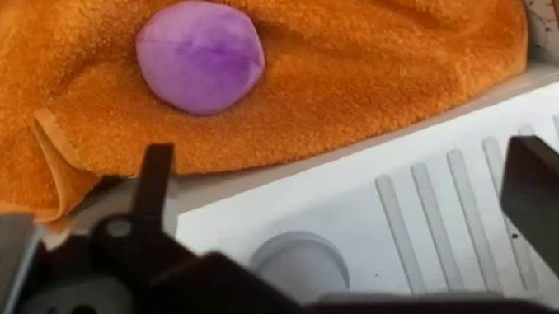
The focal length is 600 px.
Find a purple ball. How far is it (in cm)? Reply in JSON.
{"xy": [200, 57], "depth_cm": 29.7}
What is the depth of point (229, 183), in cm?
30.0
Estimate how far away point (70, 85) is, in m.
0.317
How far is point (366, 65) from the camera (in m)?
0.301
